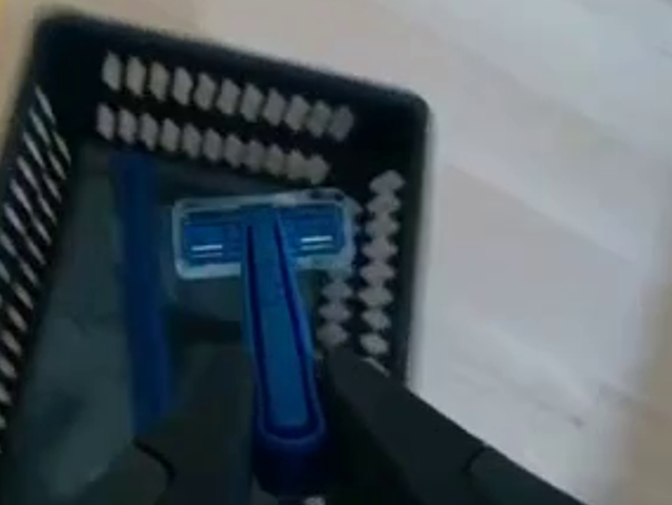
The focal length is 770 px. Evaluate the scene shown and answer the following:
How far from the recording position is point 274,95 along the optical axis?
217mm

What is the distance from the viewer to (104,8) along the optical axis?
0.851 feet

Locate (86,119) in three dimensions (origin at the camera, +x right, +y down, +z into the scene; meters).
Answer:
(-0.076, -0.041, 0.225)

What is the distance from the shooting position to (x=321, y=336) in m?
0.23

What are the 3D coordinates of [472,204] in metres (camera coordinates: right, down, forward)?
(0.047, -0.017, 0.281)

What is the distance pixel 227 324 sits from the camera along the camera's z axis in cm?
23.4

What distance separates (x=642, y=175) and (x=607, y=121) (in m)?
0.02

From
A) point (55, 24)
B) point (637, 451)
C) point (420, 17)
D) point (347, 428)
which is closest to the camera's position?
point (347, 428)

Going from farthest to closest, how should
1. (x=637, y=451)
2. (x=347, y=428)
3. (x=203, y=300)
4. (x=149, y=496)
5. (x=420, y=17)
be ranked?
(x=420, y=17) → (x=637, y=451) → (x=203, y=300) → (x=347, y=428) → (x=149, y=496)

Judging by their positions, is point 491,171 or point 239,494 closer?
point 239,494

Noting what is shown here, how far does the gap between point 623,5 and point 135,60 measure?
21.8 centimetres

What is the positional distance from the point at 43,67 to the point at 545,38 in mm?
202

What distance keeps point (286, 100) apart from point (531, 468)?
0.14m

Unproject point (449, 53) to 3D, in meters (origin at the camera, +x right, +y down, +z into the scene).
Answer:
(0.041, -0.075, 0.298)

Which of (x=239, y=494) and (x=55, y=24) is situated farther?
(x=55, y=24)

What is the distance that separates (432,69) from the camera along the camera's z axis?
0.963 feet

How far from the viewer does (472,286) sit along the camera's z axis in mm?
271

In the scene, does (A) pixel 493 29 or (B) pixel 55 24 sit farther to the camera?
(A) pixel 493 29

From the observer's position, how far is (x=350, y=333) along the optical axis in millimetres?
219

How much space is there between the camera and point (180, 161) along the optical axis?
0.799 ft

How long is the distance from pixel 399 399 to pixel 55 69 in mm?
155

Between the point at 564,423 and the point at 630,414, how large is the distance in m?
0.03

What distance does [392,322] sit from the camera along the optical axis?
0.20 metres
